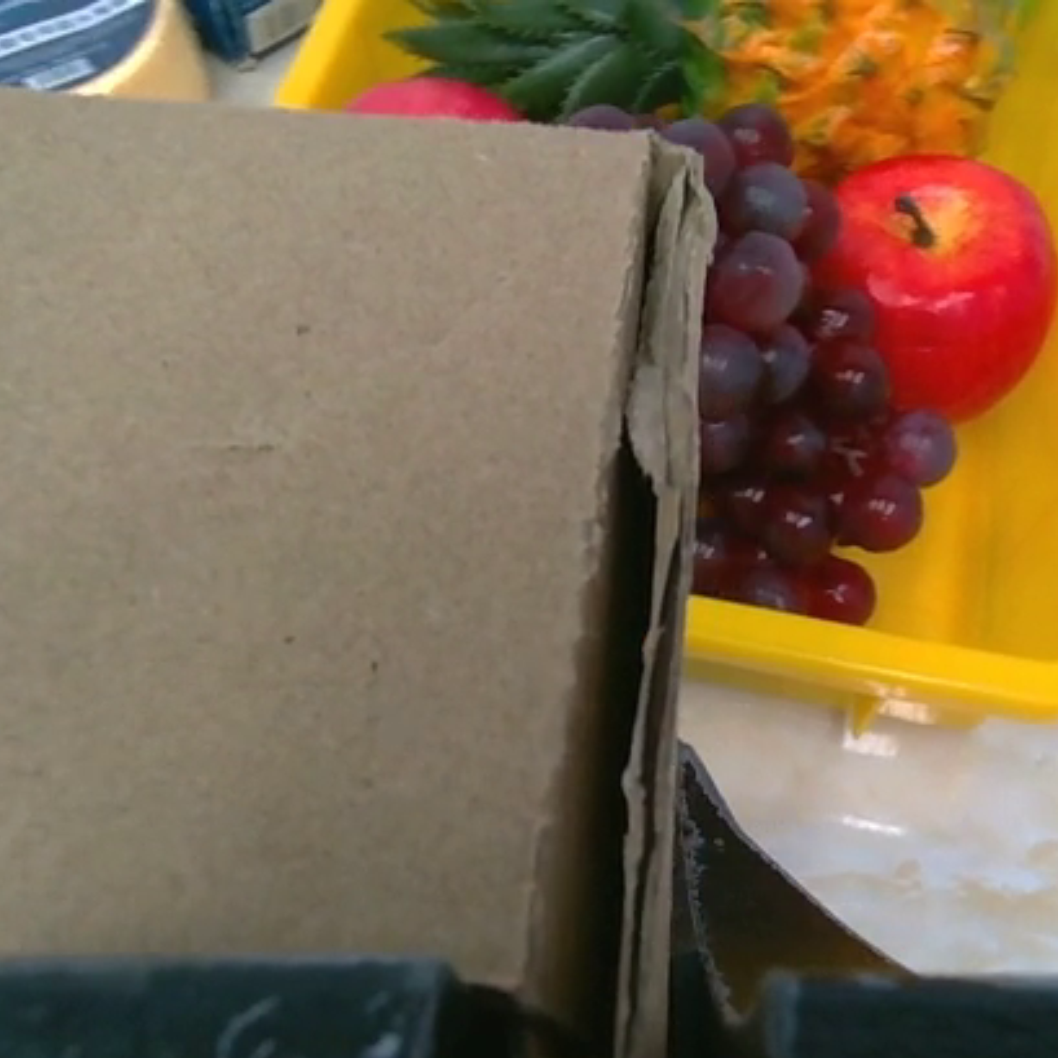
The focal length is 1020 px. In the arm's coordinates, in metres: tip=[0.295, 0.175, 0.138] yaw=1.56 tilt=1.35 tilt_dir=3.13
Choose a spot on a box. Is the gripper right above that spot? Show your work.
Box: pixel (272, 492)
Going straight down, the gripper lands at: (647, 766)
Offset right in the image ≈ -0.028 m
Offset up in the image ≈ -0.008 m (measured in the arm's xy plane; from this camera angle, the point appears above the landing spot)
Image right, in the arm's axes = (cos(yaw), sin(yaw)) = (cos(1.56), sin(1.56)) = (0.011, 1.000)
Image up, in the arm's axes = (-sin(yaw), cos(yaw)) = (-1.000, 0.011)
Move = offset right · image right + offset up · image up = -0.028 · (0.011, 1.000) + (-0.008) · (-1.000, 0.011) = (0.008, -0.028) m
Target = tip + move = (0.295, 0.175) + (0.008, -0.028) = (0.303, 0.147) m
Distance to move = √(0.008² + (-0.028)²) = 0.029 m
Lined up (within 0.02 m)? 0.029 ≥ 0.02, so no
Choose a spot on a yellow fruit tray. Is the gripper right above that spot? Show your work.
Yellow fruit tray: pixel (1002, 606)
Going straight down, the gripper lands at: (647, 766)
Offset right in the image ≈ 0.100 m
Offset up in the image ≈ 0.086 m
Image right, in the arm's axes = (cos(yaw), sin(yaw)) = (cos(1.56), sin(1.56)) = (0.011, 1.000)
Image up, in the arm's axes = (-sin(yaw), cos(yaw)) = (-1.000, 0.011)
Move = offset right · image right + offset up · image up = 0.100 · (0.011, 1.000) + 0.086 · (-1.000, 0.011) = (-0.085, 0.101) m
Target = tip + move = (0.295, 0.175) + (-0.085, 0.101) = (0.210, 0.276) m
Distance to move = √((-0.085)² + 0.101²) = 0.132 m
Lined up (within 0.02 m)? 0.132 ≥ 0.02, so no
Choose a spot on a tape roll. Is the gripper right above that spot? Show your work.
Tape roll: pixel (130, 50)
Going straight down, the gripper lands at: (647, 766)
Offset right in the image ≈ -0.174 m
Offset up in the image ≈ 0.270 m
Image right, in the arm's axes = (cos(yaw), sin(yaw)) = (cos(1.56), sin(1.56)) = (0.011, 1.000)
Image up, in the arm's axes = (-sin(yaw), cos(yaw)) = (-1.000, 0.011)
Move = offset right · image right + offset up · image up = -0.174 · (0.011, 1.000) + 0.270 · (-1.000, 0.011) = (-0.272, -0.171) m
Target = tip + move = (0.295, 0.175) + (-0.272, -0.171) = (0.023, 0.004) m
Distance to move = √((-0.272)² + (-0.171)²) = 0.321 m
Lined up (within 0.02 m)? 0.321 ≥ 0.02, so no
